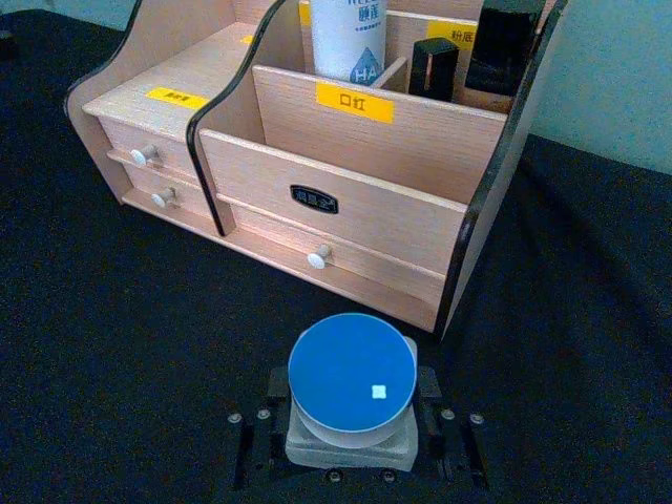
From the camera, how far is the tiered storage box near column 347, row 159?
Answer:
About 27.2 centimeters
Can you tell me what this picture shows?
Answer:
A gripper holds a round container with a blue top in front of a wooden desktop organizer that has small drawers, yellow labels and a few bottles in it.
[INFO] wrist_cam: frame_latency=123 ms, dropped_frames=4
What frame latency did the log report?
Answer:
123 ms
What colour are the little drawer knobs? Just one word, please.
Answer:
White
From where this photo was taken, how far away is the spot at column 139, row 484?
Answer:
About 19.9 centimeters
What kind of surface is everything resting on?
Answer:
Things are resting on a surface covered with dark cloth.
